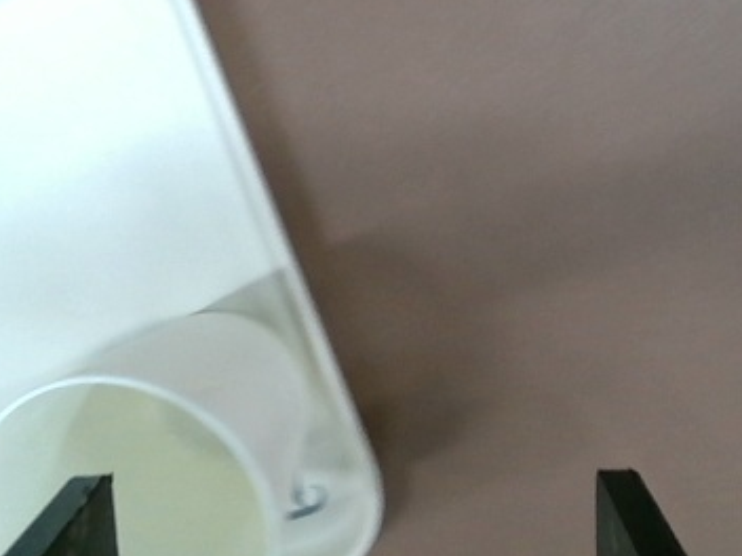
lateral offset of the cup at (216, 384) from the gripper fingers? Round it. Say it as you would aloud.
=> Left four centimetres
